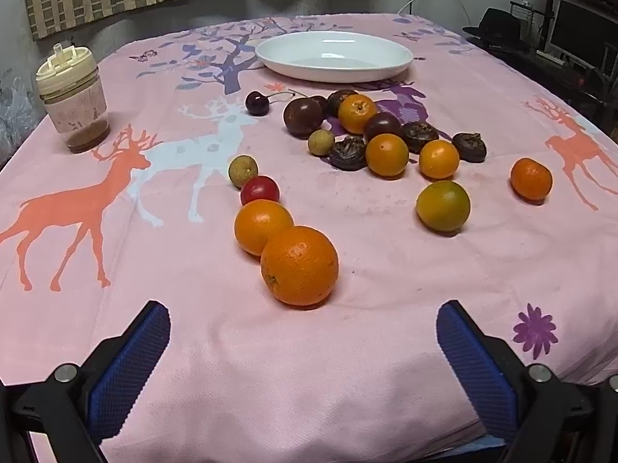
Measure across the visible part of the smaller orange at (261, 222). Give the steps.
True size ~ 3.6 cm
Edges: (239, 244), (280, 204)
Size in pixels = sqrt((280 - 239)**2 + (244 - 204)**2) = 57 px
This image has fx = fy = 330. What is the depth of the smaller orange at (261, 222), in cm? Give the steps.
Distance from the camera = focal length * true size / size in pixels = 330 * 3.6 / 57 = 20.8 cm
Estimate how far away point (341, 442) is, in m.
0.122
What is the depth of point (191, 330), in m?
0.167
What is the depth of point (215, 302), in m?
0.185
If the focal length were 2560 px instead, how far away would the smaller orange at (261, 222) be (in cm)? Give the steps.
Distance from the camera = focal length * true size / size in pixels = 2560 * 3.6 / 57 = 161.7 cm
